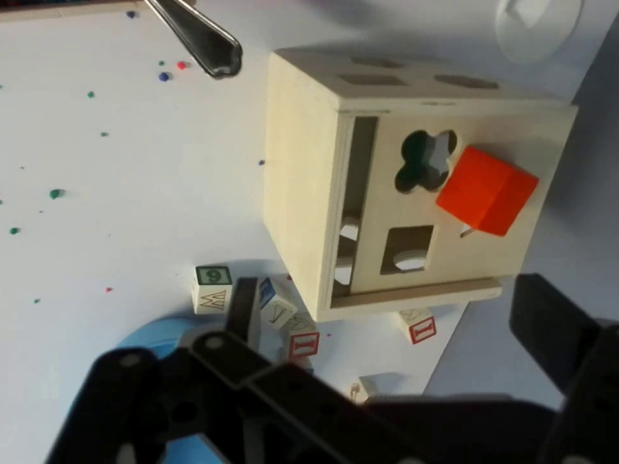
<question>What is the distance between the camera and the wooden toy box near (296, 162), in cm?</question>
<answer>Depth: 30 cm.</answer>
<question>The spot at pixel (373, 234) or the spot at pixel (103, 269): which one is farther away from the camera?</question>
<answer>Farther: the spot at pixel (103, 269)</answer>
<question>Looking at this photo, what's the depth of the spot at pixel (340, 61), in cm?</question>
<answer>32 cm from the camera.</answer>
<question>How far does the orange block near (486, 191) lie from the point of view of this shot, in cm?</question>
<answer>The orange block near (486, 191) sits about 27 cm away.</answer>
<question>The spot at pixel (418, 184) — depth, in cm?</question>
<answer>Roughly 28 cm from the viewpoint.</answer>
<question>Please estimate how far the wooden toy box near (296, 162) lies from the orange block near (486, 191). Use cm.</question>
<answer>approx 12 cm</answer>
<question>Please identify which of the spot at pixel (616, 207) and the spot at pixel (9, 155) is nearest the camera.</question>
<answer>The spot at pixel (9, 155) is nearer.</answer>
